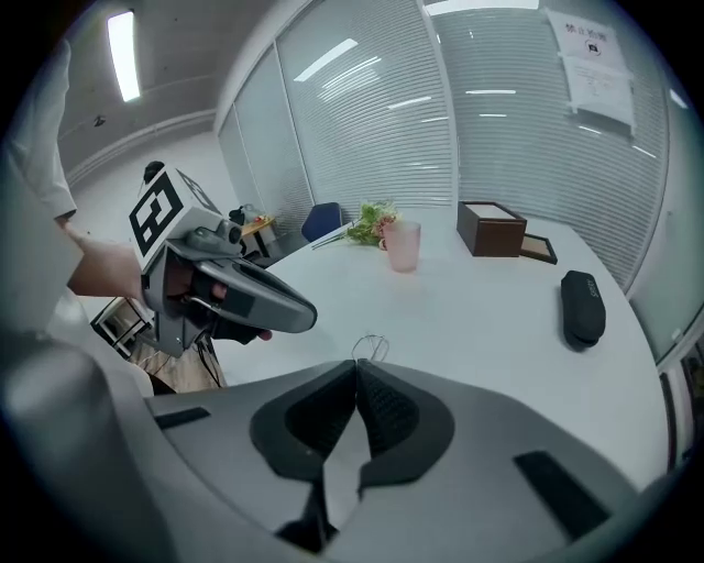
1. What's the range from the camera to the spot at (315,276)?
Approx. 42.1cm
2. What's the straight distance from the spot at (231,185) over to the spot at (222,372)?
Approx. 326.5cm
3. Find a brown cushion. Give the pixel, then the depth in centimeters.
The camera can't see the brown cushion from here.
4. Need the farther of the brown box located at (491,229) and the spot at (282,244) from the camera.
The spot at (282,244)
